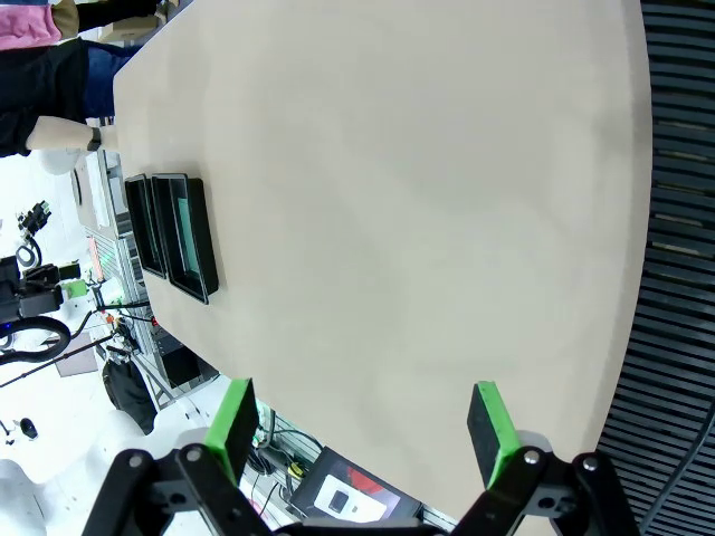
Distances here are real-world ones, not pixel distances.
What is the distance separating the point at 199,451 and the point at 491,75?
24.5 cm

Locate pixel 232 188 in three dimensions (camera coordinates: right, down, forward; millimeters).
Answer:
(-148, -109, 456)

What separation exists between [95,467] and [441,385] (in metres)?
0.792

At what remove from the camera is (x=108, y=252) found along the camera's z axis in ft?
5.751

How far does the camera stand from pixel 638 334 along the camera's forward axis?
183 mm

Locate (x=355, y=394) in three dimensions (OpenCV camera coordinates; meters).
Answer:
(-0.001, 0.125, 0.418)

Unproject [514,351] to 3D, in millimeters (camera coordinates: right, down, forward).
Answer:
(113, 52, 269)

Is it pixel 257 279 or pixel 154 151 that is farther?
pixel 154 151

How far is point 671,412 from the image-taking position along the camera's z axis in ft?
0.578

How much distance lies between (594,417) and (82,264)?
2835 millimetres

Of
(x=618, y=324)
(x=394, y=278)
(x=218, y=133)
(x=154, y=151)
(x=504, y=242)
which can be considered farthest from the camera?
(x=154, y=151)

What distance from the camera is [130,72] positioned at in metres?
0.603

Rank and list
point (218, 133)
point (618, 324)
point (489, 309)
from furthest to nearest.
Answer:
1. point (218, 133)
2. point (489, 309)
3. point (618, 324)

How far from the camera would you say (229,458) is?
9.8 centimetres

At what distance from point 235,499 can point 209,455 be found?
0.018 m

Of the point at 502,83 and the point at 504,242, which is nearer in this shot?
the point at 502,83

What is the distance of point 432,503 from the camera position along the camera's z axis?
388 mm

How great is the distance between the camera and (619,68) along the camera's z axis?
162mm

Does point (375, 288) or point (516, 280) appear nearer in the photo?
point (516, 280)

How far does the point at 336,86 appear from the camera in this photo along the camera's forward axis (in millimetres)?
301

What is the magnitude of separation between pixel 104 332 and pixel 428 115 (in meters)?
2.691

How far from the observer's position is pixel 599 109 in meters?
0.179

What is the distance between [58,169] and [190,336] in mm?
1591
